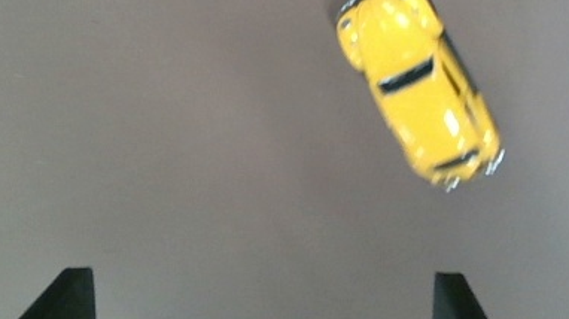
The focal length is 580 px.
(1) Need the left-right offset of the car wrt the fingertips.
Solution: 6.5 cm right.
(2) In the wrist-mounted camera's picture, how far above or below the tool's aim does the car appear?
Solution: 3.4 cm up.
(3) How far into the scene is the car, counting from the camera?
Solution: About 26.7 cm.
